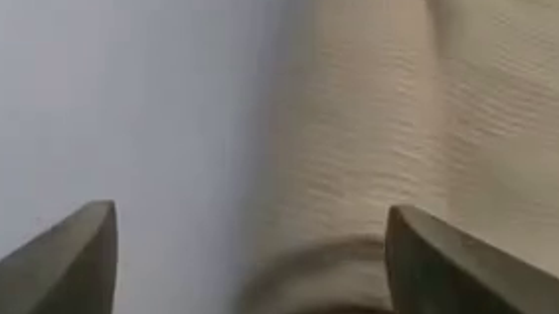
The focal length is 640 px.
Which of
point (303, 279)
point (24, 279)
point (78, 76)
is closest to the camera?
point (24, 279)

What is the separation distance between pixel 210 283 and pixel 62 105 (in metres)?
0.07

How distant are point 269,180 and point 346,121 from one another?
0.03 m

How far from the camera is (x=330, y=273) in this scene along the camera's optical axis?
0.510ft

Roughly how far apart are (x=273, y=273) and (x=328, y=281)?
1.4 centimetres

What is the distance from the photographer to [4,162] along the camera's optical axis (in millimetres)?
178

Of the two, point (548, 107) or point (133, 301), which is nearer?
point (133, 301)

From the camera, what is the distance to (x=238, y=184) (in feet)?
0.62

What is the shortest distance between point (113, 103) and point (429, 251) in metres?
0.13

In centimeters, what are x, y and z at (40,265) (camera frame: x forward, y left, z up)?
(7.5, 2.9, -1.3)

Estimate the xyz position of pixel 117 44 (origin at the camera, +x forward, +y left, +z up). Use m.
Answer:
(0.213, 0.056, 0.039)

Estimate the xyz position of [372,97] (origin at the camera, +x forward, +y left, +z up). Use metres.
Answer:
(0.186, -0.025, 0.017)

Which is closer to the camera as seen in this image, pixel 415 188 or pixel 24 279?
pixel 24 279

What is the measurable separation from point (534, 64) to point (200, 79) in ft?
0.40

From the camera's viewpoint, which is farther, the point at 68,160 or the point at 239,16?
the point at 239,16

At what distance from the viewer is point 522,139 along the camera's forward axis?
0.22 m

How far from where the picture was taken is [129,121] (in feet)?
0.64

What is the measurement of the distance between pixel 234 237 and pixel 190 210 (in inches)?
0.58

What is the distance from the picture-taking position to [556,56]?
0.814ft

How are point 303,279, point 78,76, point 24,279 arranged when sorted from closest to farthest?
point 24,279 < point 303,279 < point 78,76

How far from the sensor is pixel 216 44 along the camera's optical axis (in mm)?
221

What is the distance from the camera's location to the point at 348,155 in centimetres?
17.4

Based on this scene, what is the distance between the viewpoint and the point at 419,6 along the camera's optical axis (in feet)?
0.73
